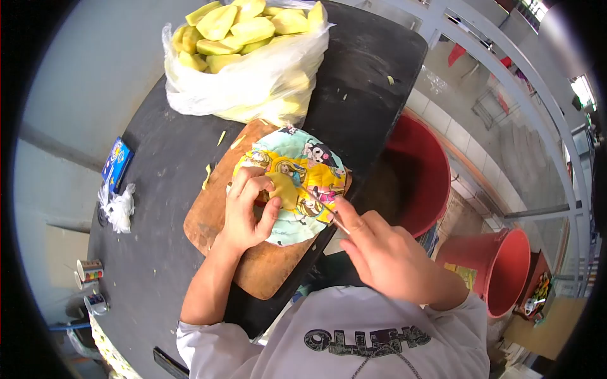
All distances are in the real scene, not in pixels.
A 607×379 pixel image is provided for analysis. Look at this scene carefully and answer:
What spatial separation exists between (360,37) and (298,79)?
0.326 meters

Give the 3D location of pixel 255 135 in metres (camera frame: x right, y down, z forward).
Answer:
(-0.110, -0.103, 0.359)

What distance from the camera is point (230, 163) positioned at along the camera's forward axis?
0.351 metres

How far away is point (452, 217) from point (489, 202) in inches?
12.39

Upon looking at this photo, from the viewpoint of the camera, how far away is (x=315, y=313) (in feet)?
1.033

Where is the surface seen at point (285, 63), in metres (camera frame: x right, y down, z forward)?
(-0.041, -0.194, 0.254)

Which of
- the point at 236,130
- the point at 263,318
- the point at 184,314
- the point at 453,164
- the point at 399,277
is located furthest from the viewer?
the point at 453,164

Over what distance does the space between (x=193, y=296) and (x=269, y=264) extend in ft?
0.516

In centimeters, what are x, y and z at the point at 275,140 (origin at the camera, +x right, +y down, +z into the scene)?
(-6.6, -8.9, 34.8)

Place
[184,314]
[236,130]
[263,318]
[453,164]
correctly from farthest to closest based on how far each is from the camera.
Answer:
[453,164], [236,130], [263,318], [184,314]

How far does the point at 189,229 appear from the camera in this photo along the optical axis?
0.330 metres

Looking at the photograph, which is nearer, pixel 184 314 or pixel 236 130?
pixel 184 314

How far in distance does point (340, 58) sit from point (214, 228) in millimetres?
496

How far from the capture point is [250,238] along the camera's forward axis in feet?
0.875

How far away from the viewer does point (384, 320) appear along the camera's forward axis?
25.9 cm

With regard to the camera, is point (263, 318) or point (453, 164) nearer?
point (263, 318)

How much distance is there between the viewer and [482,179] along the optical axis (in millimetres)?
854

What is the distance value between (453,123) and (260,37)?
1.328 metres

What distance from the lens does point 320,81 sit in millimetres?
411

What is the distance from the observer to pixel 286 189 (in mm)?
284

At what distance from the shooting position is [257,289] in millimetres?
307

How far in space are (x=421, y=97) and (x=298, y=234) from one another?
1341 mm

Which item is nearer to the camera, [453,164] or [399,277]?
[399,277]
